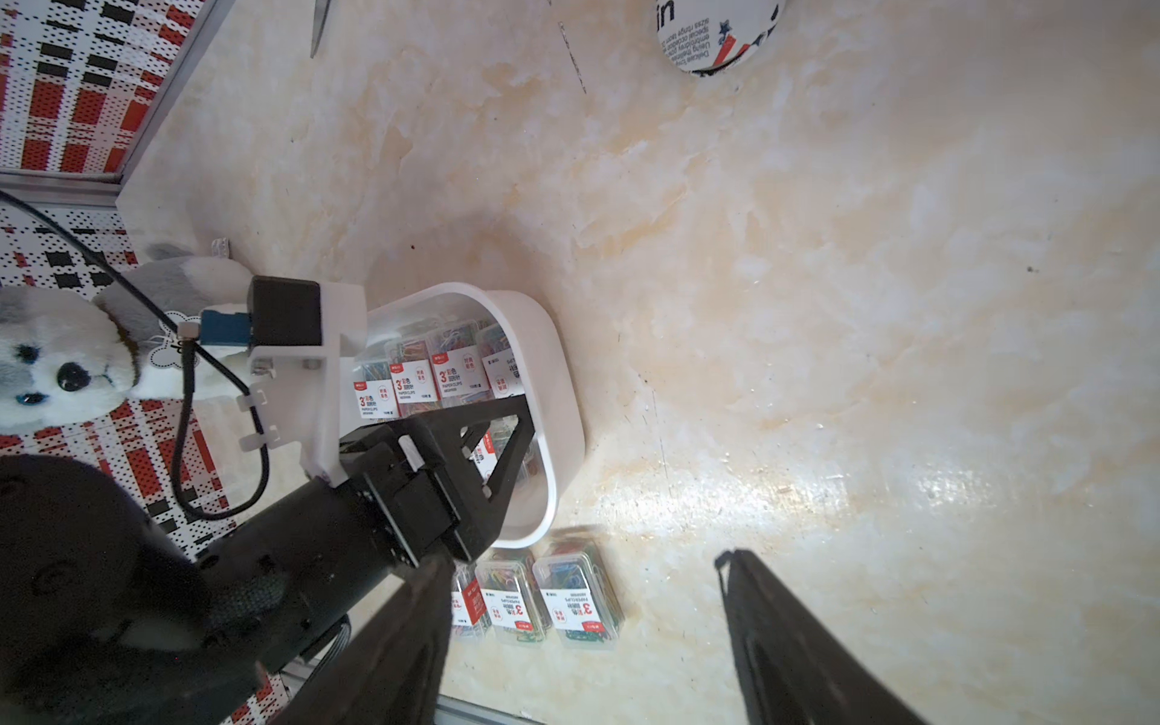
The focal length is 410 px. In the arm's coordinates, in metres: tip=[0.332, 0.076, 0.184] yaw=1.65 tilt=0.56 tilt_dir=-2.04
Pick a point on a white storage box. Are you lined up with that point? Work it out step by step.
White storage box: pixel (565, 439)
Spot straight below the gripper: (722, 396)
Gap right in the image: about -0.091 m
Gap up in the image: about -0.031 m
Image right, in the arm's axes = (cos(yaw), sin(yaw)) = (cos(1.65), sin(1.65)) = (-0.079, 0.997)
Image up, in the arm's axes = (-sin(yaw), cos(yaw)) = (-0.997, -0.079)
Move = gap right * image right + gap up * image up = -0.091 * (-0.079, 0.997) + (-0.031) * (-0.997, -0.079) = (0.038, -0.088) m
New position = tip + move = (0.332, 0.076) + (0.038, -0.088) = (0.370, -0.012) m
Distance to move = sqrt(0.038^2 + (-0.088)^2) = 0.096 m
Lined up (within 0.02 m)? 0.096 >= 0.02, so no
